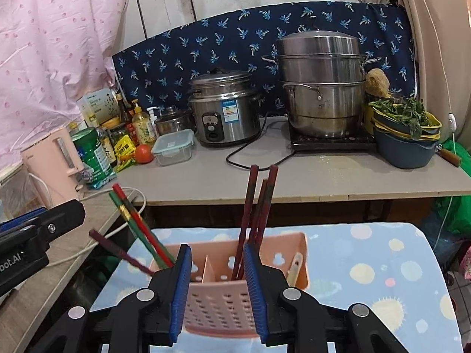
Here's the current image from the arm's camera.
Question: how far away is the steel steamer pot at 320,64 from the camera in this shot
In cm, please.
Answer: Roughly 50.4 cm from the viewpoint.

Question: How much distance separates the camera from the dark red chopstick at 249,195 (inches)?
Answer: 9.9 in or so.

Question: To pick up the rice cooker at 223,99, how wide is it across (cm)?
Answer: 23.6 cm, roughly.

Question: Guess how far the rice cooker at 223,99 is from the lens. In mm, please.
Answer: It's 717 mm away.

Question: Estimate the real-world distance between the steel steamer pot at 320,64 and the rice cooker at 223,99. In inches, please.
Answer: Around 13.2 in, point to point.

